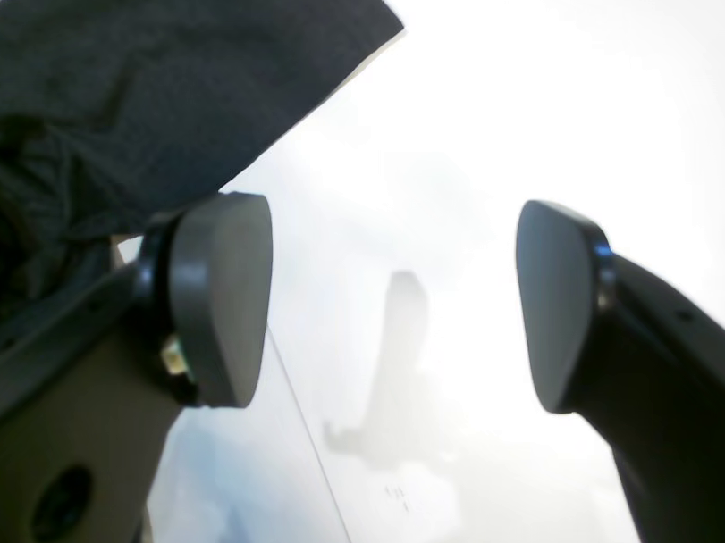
Relative to the camera, the spot at (x=156, y=120) sits at a depth of 27.6 cm.
The distance between the lens and the spot at (x=550, y=21) is 24.6 cm.
The photo places the spot at (x=653, y=70) at a depth of 24.0 cm.
The spot at (x=323, y=20) appears at a camera distance of 26.3 cm.
The actual distance between the spot at (x=323, y=20) and the spot at (x=156, y=120) is close to 10.5 cm.
